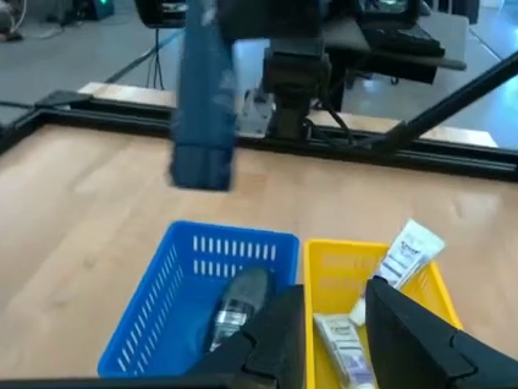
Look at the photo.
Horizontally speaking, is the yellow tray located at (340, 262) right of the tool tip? yes
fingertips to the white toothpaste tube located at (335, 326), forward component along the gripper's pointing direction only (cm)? 18.4 centimeters
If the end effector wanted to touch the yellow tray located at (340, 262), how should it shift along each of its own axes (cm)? 2.8 centimeters to the right; 9.8 centimeters down; 22.6 centimeters forward
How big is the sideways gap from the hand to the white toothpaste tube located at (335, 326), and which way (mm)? 22 millimeters to the right
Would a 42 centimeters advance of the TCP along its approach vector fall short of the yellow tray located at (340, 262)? no
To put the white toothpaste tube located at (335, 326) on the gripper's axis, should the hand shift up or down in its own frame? down
